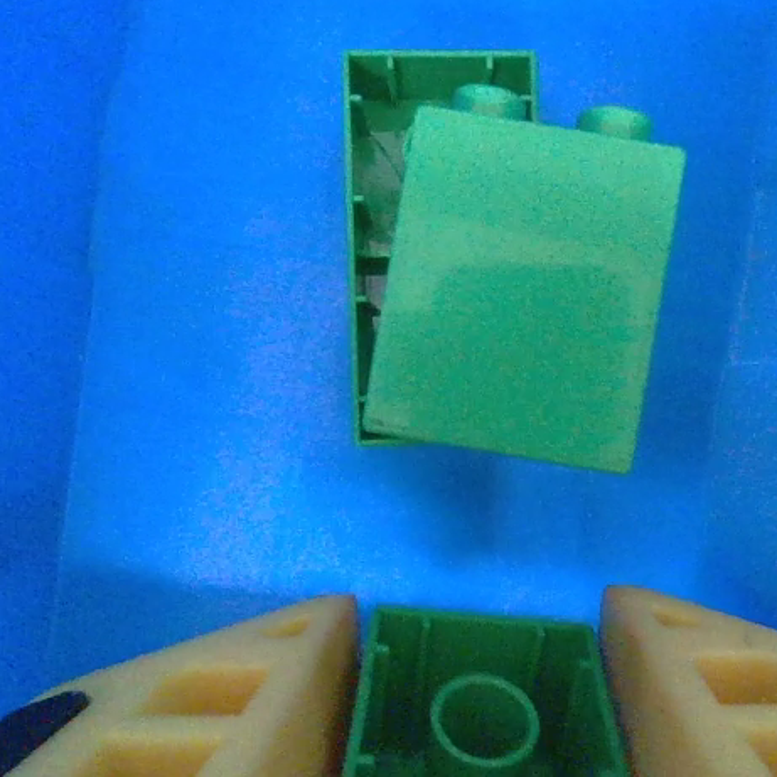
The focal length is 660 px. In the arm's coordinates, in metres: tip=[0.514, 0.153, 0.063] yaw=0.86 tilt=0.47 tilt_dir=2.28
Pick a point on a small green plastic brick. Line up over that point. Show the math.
Small green plastic brick: at (481, 718)
Where the gripper would land: (479, 611)
Error right in the image ≈ -0.001 m
Error up in the image ≈ -0.011 m
Image right, in the arm's axes = (cos(yaw), sin(yaw)) = (cos(0.86), sin(0.86)) = (0.652, 0.758)
Image up, in the arm's axes = (-sin(yaw), cos(yaw)) = (-0.758, 0.652)
Move = error right × image right + error up × image up = -0.001 × (0.652, 0.758) + (-0.011) × (-0.758, 0.652) = (0.008, -0.008) m
Goal = tip + move = (0.514, 0.153) + (0.008, -0.008) = (0.522, 0.145) m
Length of the move = √(0.008² + (-0.008)²) = 0.011 m
Already lined up (within 0.02 m)? 0.011 < 0.02, so yes
